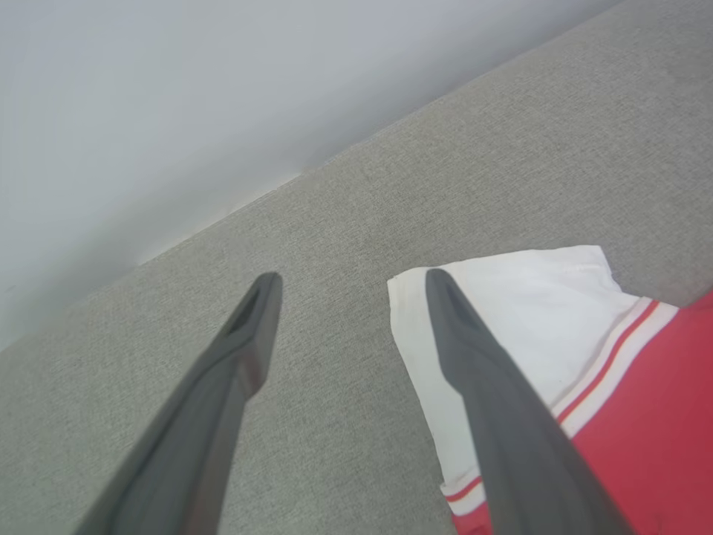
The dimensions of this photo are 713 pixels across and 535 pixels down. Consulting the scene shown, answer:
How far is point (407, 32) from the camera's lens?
14.67 inches

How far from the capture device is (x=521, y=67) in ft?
0.97

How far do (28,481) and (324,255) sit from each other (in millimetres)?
253

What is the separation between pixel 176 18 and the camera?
0.28m

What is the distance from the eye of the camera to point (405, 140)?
0.29 metres

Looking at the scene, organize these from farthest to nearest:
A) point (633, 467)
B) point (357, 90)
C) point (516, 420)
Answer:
point (357, 90)
point (633, 467)
point (516, 420)

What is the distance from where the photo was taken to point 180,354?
0.835 feet

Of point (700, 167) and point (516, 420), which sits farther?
point (700, 167)

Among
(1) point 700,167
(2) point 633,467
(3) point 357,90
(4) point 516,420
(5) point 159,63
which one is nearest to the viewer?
(4) point 516,420

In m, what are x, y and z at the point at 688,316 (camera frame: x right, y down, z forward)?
(0.197, 0.030, 0.201)

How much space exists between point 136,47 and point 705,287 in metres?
0.45

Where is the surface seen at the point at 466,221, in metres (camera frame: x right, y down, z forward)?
(0.077, -0.033, 0.249)

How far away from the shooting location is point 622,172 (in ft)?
0.79

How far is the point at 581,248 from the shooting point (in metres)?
0.23

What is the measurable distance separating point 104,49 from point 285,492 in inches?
13.90

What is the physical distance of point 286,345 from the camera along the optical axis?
0.24 meters

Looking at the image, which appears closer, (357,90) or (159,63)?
(159,63)

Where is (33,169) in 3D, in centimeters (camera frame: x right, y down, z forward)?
(-31.4, -9.5, 34.8)

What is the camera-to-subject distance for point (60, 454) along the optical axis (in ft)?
0.81

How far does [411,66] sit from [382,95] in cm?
4.6

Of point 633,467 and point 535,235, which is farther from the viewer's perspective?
point 535,235

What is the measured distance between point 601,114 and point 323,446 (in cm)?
31.0

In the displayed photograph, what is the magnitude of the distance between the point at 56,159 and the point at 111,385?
241mm
